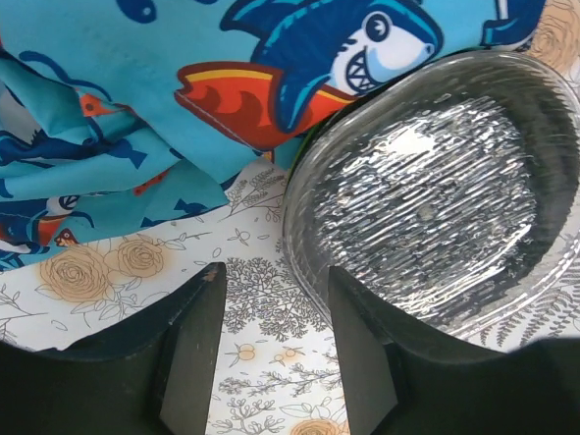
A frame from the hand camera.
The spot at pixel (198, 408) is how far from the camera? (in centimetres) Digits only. 10.2
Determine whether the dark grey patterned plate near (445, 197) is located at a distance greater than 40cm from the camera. no
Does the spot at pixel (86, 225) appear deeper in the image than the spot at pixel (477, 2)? yes
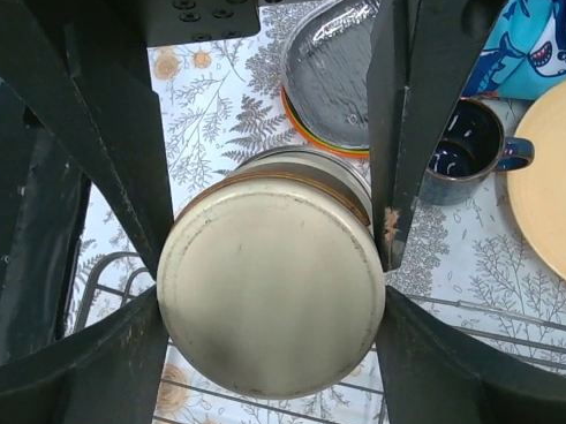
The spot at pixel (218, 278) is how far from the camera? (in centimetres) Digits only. 12.3
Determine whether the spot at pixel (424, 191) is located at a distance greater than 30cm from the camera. yes
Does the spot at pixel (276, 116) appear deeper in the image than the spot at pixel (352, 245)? yes
